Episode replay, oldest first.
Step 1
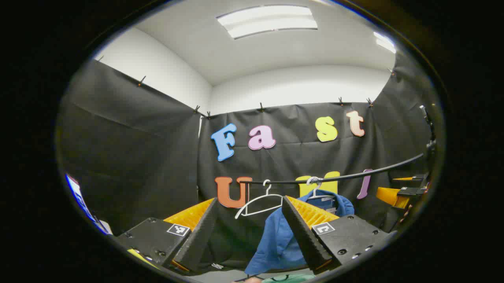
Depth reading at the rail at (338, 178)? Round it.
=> 32cm.
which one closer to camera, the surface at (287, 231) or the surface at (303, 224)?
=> The surface at (303, 224).
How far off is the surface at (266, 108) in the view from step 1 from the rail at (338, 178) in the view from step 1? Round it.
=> 87cm.
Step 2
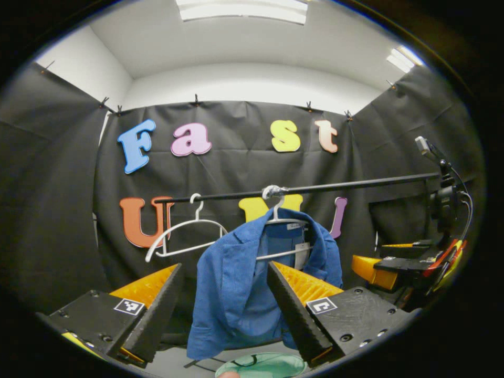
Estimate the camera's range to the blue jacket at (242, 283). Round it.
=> 26cm.
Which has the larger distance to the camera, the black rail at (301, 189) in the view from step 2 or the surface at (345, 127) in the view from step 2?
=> The surface at (345, 127) in the view from step 2.
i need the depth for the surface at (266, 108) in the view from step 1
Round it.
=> 103cm.
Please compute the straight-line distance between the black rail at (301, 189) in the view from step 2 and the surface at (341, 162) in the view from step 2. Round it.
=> 72cm.
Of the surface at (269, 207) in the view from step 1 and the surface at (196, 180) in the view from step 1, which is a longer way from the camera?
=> The surface at (196, 180) in the view from step 1.
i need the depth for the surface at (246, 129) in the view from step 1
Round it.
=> 101cm.
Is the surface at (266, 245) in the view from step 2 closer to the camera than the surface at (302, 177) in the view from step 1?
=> Yes.
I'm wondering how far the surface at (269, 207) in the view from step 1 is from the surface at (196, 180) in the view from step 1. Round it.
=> 61cm.
